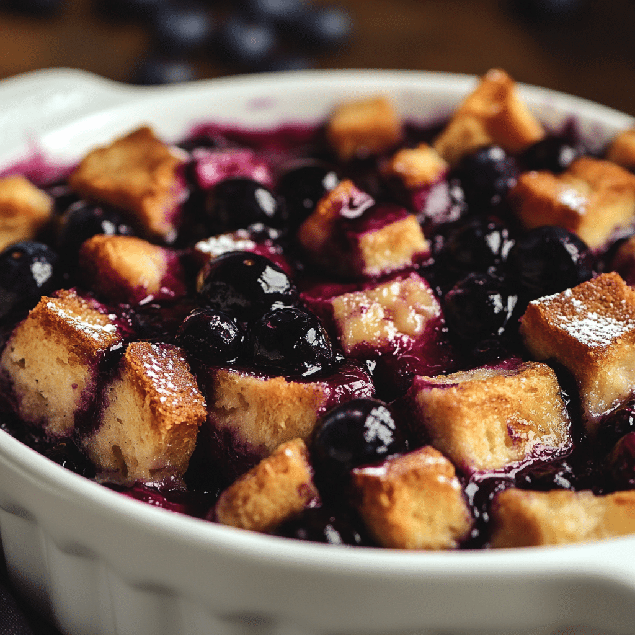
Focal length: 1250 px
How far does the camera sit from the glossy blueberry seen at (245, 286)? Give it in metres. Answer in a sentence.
The estimated depth of the glossy blueberry seen at (245, 286) from the camera is 0.219 m.
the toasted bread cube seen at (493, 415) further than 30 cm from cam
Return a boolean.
false
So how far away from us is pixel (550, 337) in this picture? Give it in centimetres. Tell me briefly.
Pixel (550, 337) sits 21.6 cm from the camera.
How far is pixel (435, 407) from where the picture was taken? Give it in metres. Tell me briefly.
The camera sees pixel (435, 407) at a depth of 0.203 m.
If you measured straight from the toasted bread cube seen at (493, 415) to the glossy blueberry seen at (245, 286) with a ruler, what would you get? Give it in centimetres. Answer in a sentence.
The straight-line distance between the toasted bread cube seen at (493, 415) and the glossy blueberry seen at (245, 286) is 4.9 cm.
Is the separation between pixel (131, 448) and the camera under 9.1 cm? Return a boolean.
false
